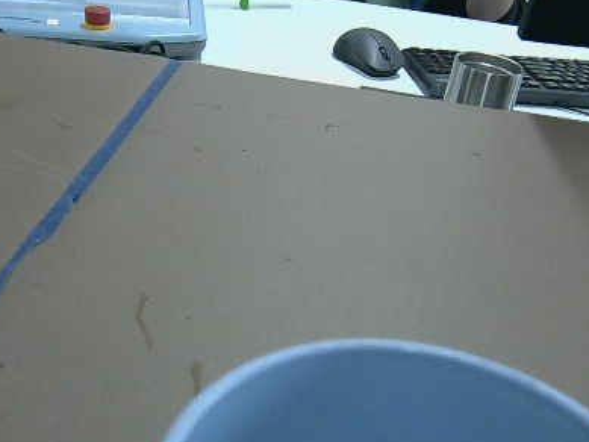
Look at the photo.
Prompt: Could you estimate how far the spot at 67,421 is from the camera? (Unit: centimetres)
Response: ~23.6 centimetres.

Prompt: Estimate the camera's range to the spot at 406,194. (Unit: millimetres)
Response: ~409 millimetres.

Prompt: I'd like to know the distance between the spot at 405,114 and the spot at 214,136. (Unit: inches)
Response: ~5.9 inches.

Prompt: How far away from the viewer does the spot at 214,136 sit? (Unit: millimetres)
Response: ~442 millimetres.

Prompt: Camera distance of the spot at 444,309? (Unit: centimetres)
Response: ~31.8 centimetres.

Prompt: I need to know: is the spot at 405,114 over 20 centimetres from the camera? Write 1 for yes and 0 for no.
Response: 1

